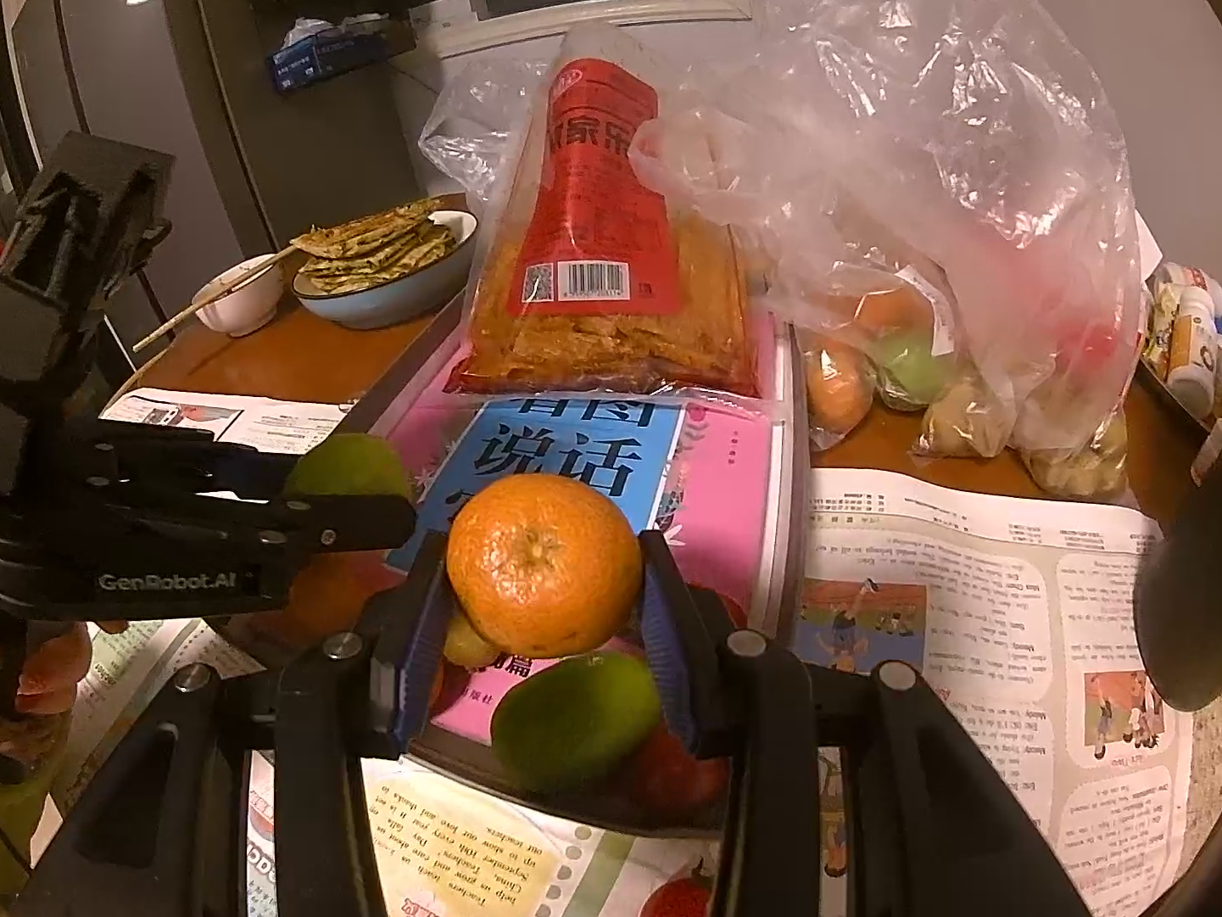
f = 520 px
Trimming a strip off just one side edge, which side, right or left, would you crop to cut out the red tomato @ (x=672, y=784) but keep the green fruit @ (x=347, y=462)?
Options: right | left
right
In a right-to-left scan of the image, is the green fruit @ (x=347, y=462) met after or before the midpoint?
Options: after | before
after
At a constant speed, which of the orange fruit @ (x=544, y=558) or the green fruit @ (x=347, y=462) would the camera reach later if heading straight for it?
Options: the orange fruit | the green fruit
the green fruit
